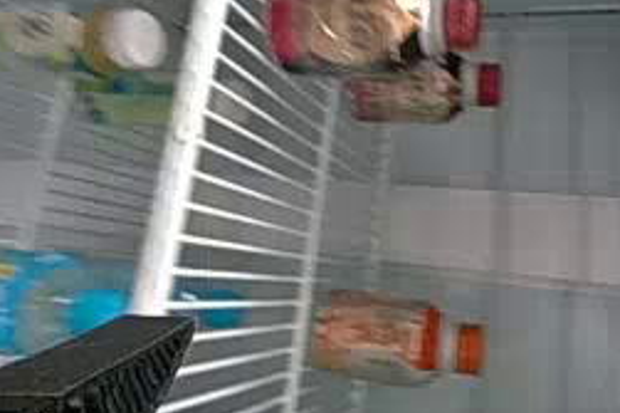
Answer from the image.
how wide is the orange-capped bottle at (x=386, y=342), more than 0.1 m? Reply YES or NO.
NO
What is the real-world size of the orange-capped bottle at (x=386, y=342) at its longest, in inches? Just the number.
5.0
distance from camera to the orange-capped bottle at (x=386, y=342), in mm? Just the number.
395
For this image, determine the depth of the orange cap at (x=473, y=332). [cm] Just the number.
40.0
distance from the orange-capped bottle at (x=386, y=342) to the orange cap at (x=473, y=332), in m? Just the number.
0.065
